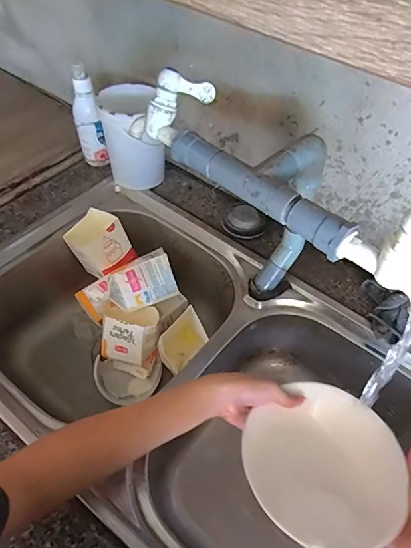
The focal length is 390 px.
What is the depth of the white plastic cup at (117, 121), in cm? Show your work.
Opposite edges: (123, 83), (140, 190)
Real size: about 18.8 cm
Apparent size = sqrt((140 - 123)^2 + (190 - 83)^2) = 108 px
Distance from the camera = focal length * real size / apparent size = 390 * 18.8 / 108 = 67.9 cm
